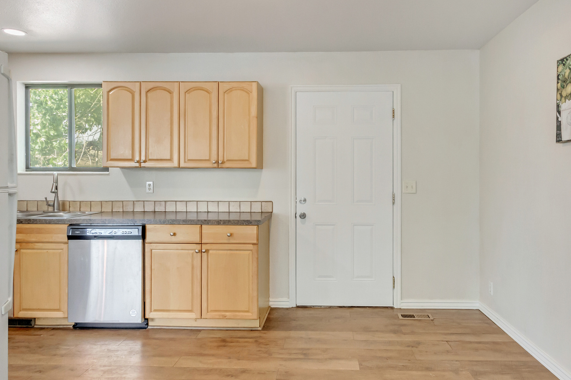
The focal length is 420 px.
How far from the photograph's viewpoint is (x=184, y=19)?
10.6ft

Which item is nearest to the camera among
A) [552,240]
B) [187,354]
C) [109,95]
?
[552,240]

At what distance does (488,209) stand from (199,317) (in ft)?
8.71

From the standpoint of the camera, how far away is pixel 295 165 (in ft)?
13.3

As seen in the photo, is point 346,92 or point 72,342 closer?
point 72,342

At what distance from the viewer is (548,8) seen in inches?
102

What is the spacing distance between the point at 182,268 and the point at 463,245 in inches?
101

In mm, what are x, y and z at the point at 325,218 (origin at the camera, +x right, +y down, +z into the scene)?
(393, 270, 4033)

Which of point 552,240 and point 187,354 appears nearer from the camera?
point 552,240

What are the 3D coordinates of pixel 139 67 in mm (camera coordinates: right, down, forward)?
(-1406, -1198, 4176)

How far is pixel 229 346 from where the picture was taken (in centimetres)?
320

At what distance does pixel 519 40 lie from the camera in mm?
3007

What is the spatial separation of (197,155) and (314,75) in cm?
133

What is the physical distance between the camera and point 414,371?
2.67 metres

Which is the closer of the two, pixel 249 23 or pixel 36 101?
pixel 249 23

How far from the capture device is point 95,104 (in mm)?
4262

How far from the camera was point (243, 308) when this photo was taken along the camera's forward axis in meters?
3.50

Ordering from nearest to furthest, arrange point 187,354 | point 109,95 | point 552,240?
point 552,240
point 187,354
point 109,95

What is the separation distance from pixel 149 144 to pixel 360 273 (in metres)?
2.29

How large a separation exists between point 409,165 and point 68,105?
3.38 m

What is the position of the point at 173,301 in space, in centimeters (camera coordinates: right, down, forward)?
(-91, 91, 356)

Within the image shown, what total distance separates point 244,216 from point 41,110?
7.72 ft

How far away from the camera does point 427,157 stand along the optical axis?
3914 millimetres
